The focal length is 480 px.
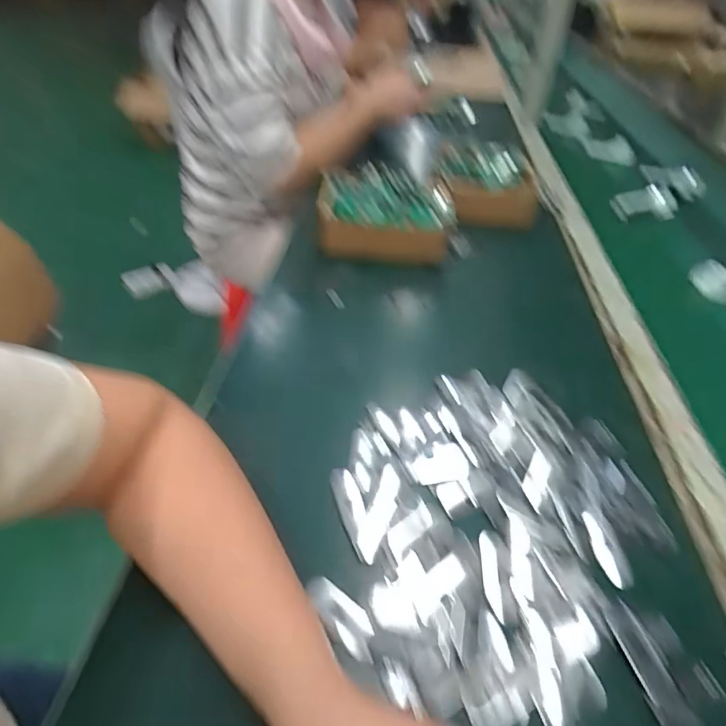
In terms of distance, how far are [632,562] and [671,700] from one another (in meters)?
0.083

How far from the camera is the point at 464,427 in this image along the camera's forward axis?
0.417 metres

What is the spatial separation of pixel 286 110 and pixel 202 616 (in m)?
0.722

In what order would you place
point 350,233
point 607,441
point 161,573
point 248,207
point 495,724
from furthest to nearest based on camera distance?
point 248,207 > point 350,233 > point 607,441 > point 161,573 > point 495,724

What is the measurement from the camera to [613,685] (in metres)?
0.280

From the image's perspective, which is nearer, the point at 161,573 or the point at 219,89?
the point at 161,573

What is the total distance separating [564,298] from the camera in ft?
2.481

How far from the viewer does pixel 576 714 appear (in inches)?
10.62

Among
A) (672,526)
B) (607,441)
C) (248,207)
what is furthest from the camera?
(248,207)

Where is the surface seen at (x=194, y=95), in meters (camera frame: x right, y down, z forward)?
(-0.289, -0.459, 0.825)

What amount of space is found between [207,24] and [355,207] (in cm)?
40.3

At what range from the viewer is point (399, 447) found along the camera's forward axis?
40.4 cm

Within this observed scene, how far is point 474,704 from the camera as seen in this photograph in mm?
271

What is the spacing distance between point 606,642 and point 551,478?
0.386 feet

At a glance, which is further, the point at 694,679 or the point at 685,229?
the point at 685,229

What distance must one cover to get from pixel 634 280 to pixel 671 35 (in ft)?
6.695

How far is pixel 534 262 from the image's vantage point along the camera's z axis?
739mm

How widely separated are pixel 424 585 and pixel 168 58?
1314 millimetres

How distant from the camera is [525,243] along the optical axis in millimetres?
728

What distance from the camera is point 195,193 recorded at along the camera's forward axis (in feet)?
3.074

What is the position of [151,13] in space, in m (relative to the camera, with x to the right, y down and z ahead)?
(-0.489, -0.808, 1.112)

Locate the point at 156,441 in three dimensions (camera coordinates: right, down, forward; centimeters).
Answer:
(-13.9, 5.3, 32.4)

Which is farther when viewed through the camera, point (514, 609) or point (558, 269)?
point (558, 269)
